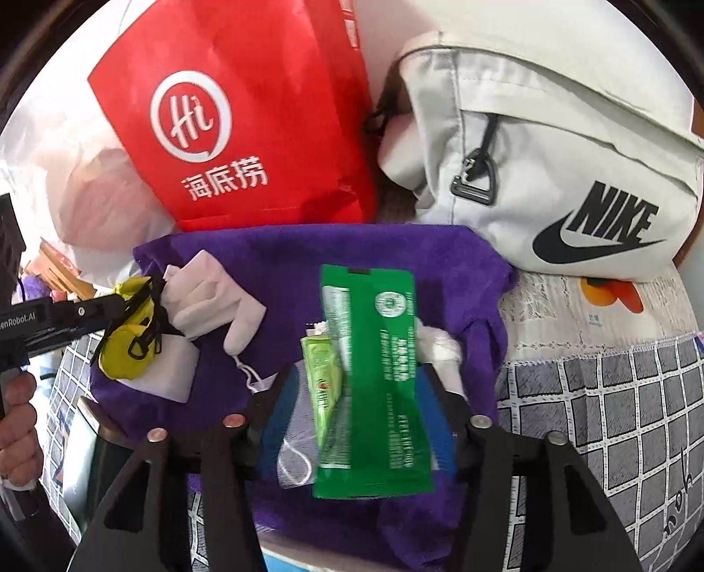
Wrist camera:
Q: depth from camera for point <356, 313>
A: Relative to the camera, point <356, 313> sits at a depth of 143 mm.
Q: Farther one, point <236, 296> or point <461, 436>?
A: Between point <236, 296> and point <461, 436>, the greater distance from the camera belongs to point <236, 296>.
Q: Work out how far point <236, 296> is from point <482, 211>.
A: Going straight from point <236, 296> to point <482, 211> covers 199 mm.
Q: Could you figure out which of point <482, 211> and point <356, 455> is farther away?
A: Of point <482, 211> and point <356, 455>, the more remote from the camera is point <482, 211>.
Q: whats closer to the camera point <287, 515> or point <481, 148>
A: Out of point <287, 515> and point <481, 148>, closest to the camera is point <287, 515>.
Q: What's the length of the vector from point <356, 313> to point <461, 436>?
A: Taking depth into account, point <356, 313> and point <461, 436> are 87 mm apart.
